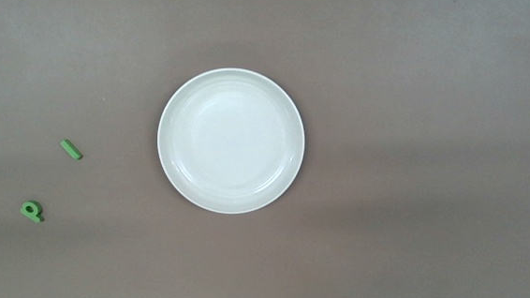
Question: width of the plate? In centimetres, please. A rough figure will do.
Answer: 20 cm

